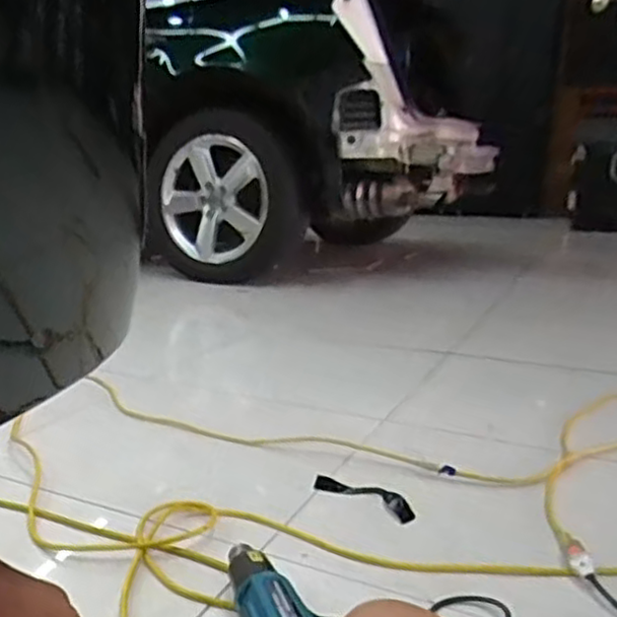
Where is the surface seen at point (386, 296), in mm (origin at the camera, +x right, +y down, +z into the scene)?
(283, -28, 2902)

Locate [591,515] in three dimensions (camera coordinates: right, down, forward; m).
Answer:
(0.440, 0.336, 1.193)

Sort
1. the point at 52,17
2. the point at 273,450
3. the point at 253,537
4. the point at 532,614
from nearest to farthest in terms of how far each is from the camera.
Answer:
the point at 52,17
the point at 532,614
the point at 253,537
the point at 273,450

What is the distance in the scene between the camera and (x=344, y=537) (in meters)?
1.04

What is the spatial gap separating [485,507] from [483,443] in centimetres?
26.9

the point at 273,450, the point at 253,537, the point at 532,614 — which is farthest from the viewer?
the point at 273,450

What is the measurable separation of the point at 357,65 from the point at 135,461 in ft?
6.44

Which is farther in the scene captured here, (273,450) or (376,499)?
(273,450)

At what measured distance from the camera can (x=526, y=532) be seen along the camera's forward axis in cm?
111.1

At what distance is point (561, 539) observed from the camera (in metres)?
1.07

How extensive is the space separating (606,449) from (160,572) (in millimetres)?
884

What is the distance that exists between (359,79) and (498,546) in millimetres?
2117

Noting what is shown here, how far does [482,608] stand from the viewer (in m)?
0.88

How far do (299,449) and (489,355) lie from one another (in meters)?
0.92

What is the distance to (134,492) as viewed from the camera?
130.6 centimetres

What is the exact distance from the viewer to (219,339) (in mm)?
2293

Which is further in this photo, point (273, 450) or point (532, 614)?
point (273, 450)

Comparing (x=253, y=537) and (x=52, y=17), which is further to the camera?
(x=253, y=537)

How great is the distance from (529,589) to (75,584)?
1.907 feet

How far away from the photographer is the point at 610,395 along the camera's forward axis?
1806mm

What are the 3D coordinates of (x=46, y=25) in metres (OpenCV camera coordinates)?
(-0.168, -0.177, 0.454)

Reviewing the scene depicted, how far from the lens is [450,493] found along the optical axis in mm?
1198

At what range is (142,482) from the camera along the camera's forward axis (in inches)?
52.02
